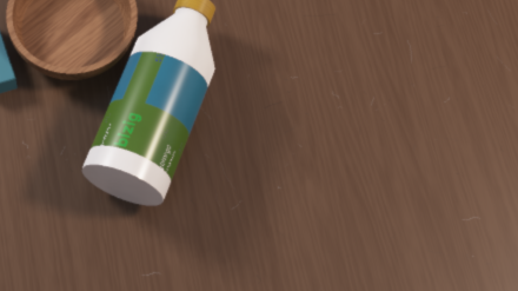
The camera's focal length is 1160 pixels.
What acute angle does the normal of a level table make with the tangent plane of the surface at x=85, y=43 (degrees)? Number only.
90

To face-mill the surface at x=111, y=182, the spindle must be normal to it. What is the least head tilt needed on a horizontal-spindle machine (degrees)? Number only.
0

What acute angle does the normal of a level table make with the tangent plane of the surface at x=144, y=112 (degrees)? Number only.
87

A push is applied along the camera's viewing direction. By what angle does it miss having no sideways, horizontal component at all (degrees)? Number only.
22

